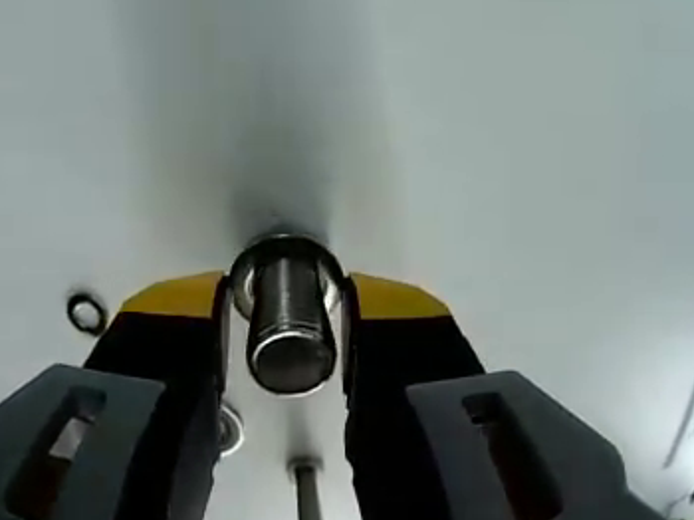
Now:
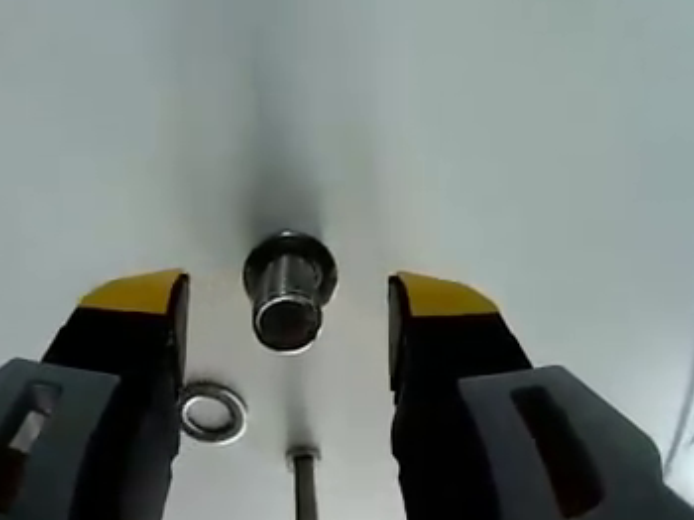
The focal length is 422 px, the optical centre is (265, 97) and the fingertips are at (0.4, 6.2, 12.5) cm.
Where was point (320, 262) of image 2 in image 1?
[325, 266]
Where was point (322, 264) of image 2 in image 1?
[328, 268]
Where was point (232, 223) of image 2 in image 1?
[224, 224]
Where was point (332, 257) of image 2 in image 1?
[335, 259]
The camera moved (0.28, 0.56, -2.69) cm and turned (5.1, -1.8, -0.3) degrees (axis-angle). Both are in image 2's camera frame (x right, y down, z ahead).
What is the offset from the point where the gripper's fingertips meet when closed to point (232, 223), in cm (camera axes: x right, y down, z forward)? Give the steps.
Same point in image 1: (224, 224)
Lens distortion: small
Corrected for the turn = (224, 224) rotated by (-5.1, 1.8, 0.3) degrees = (235, 266)
Parallax in y = 266 - 223 = 43 px
Pixels from centre = 266 - 97 = 169 px
Depth = (focal length * move down - pixels from centre * move ahead) / parallax = (422 * 0.56 - 169 * (-2.69)) / 43 = (236.32 - (-454.61)) / 43 = 690.93 / 43 = 16.1 cm
Right of the camera = (x - centre x) * depth / focal length = (232 - 265) * 16.1 / 422 = -1.3 cm
Down from the camera = (y - centre y) * depth / focal length = (223 - 97) * 16.1 / 422 = 4.8 cm
From the fingertips = (right, down, depth) - fingertips = (-1.3, 4.8, 16.1) - (0.4, 6.2, 12.5) = (-1.7, -1.4, 3.6) cm
Between the fingers? no
